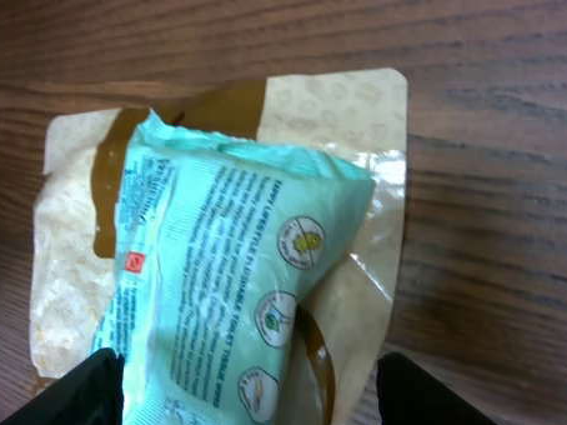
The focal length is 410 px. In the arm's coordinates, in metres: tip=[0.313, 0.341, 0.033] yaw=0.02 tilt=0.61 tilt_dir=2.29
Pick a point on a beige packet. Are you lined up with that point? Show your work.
Beige packet: at (335, 113)
Spot straight below the gripper: (260, 371)
Gap right in the image ≈ 0.009 m
Gap up in the image ≈ 0.070 m
Image right, in the arm's axes = (cos(yaw), sin(yaw)) = (cos(0.02), sin(0.02)) = (1.000, 0.020)
Image up, in the arm's axes = (-sin(yaw), cos(yaw)) = (-0.020, 1.000)
Move = gap right × image right + gap up × image up = 0.009 × (1.000, 0.020) + 0.070 × (-0.020, 1.000) = (0.008, 0.070) m
Target = tip + move = (0.313, 0.341) + (0.008, 0.070) = (0.321, 0.411) m
Distance to move = √(0.008² + 0.070²) = 0.070 m
Lined up (within 0.02 m)? 0.070 ≥ 0.02, so no
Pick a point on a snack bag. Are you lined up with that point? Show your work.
Snack bag: at (241, 211)
Spot straight below the gripper: (260, 371)
Gap right in the image ≈ -0.005 m
Gap up in the image ≈ 0.038 m
Image right, in the arm's axes = (cos(yaw), sin(yaw)) = (cos(0.02), sin(0.02)) = (1.000, 0.020)
Image up, in the arm's axes = (-sin(yaw), cos(yaw)) = (-0.020, 1.000)
Move = gap right × image right + gap up × image up = -0.005 × (1.000, 0.020) + 0.038 × (-0.020, 1.000) = (-0.006, 0.038) m
Target = tip + move = (0.313, 0.341) + (-0.006, 0.038) = (0.307, 0.379) m
Distance to move = √((-0.006)² + 0.038²) = 0.038 m
Lined up (within 0.02 m)? 0.038 ≥ 0.02, so no
